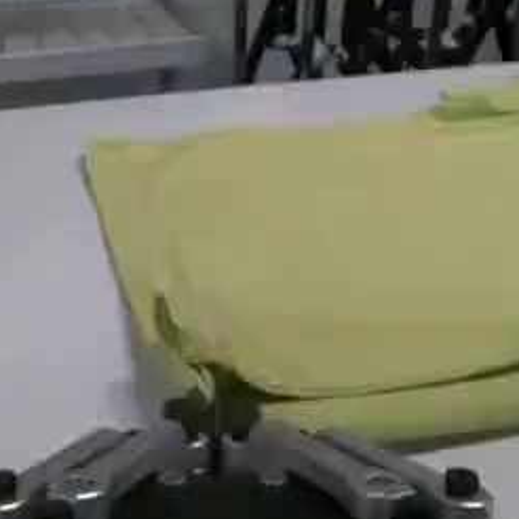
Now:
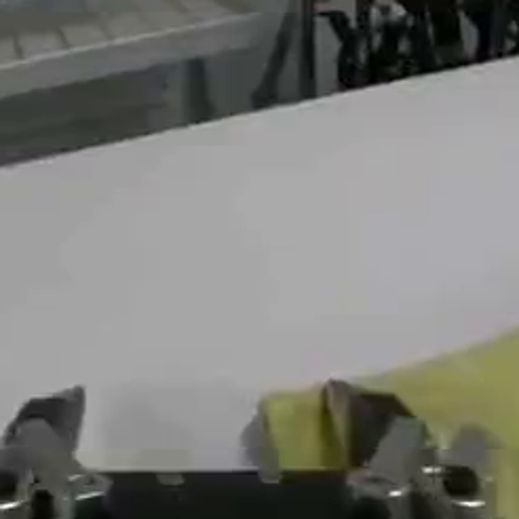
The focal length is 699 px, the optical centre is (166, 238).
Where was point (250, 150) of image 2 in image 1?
[122, 115]
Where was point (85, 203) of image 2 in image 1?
out of view
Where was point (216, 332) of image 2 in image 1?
[45, 206]
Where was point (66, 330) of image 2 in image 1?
out of view
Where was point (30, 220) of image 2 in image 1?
out of view
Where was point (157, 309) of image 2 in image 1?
[14, 193]
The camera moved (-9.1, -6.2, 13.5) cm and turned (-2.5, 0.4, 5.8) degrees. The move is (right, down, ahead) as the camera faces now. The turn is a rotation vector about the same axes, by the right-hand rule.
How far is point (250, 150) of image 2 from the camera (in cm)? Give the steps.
In image 1: (122, 115)
Lens distortion: small
With the camera's turn undone = (122, 115) rotated by (2.5, -0.4, -5.8) degrees = (103, 89)
Parallax in x = 103 − 250 = -147 px
Pixels from centre = 103 − 166 = -63 px
Depth = (focal length × move right − pixels from centre × move ahead) / parallax = (699 × (-9.1) − (-63) × 13.5) / (-147) = (-6360.9 − (-850.5)) / (-147) = -5510.4 / (-147) = 37.5 cm
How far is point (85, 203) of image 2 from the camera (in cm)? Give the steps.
In image 1: out of view, so can't triangulate
Depth ≈ 34.4 cm
